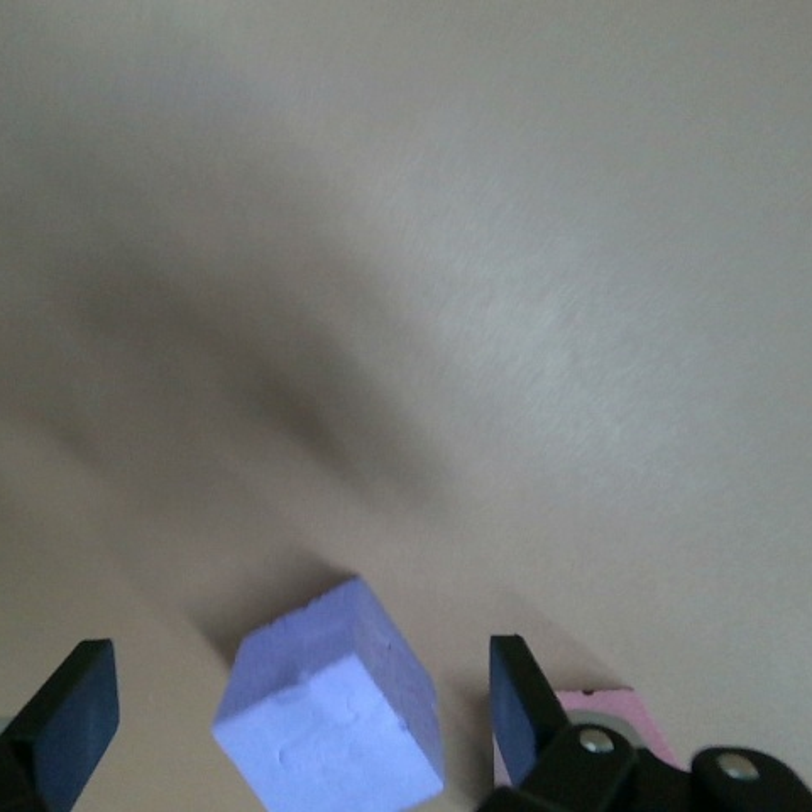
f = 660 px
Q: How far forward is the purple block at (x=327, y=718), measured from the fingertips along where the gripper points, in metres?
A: 0.041
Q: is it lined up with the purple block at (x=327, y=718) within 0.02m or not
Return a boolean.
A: false
